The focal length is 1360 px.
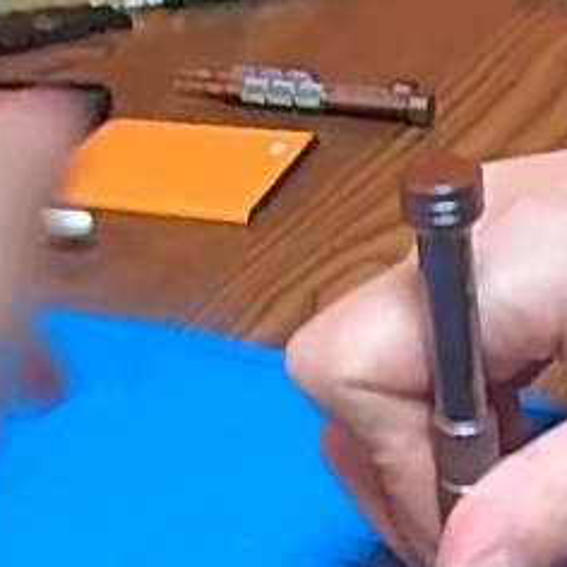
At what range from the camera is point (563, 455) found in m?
0.211

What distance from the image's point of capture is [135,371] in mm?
356

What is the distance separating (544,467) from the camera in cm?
21.0

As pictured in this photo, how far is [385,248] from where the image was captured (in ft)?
1.362

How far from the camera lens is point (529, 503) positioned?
0.207 m

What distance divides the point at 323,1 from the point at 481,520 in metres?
0.472

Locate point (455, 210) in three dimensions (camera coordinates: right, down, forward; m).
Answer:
(0.024, -0.010, 0.188)

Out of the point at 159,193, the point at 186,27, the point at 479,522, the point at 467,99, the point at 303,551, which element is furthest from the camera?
the point at 186,27

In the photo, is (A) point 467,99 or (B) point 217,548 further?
(A) point 467,99

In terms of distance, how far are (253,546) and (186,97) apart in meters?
0.272

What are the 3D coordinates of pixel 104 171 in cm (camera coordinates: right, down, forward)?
(-6.1, -3.8, 46.3)

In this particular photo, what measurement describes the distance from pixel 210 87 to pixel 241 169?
3.11 inches

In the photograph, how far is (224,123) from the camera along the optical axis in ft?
1.692

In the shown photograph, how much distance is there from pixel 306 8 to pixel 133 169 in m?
0.212

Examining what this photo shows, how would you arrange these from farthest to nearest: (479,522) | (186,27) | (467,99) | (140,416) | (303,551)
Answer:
1. (186,27)
2. (467,99)
3. (140,416)
4. (303,551)
5. (479,522)

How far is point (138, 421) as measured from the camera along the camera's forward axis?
33.4cm

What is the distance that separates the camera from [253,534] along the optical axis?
302 millimetres

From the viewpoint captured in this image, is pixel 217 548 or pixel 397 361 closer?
pixel 397 361

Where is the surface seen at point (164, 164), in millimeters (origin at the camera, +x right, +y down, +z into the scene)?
(-41, -41, 470)

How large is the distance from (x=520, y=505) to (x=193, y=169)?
10.87 inches

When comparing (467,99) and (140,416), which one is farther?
(467,99)

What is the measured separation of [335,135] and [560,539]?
300mm

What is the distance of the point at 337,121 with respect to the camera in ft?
1.639
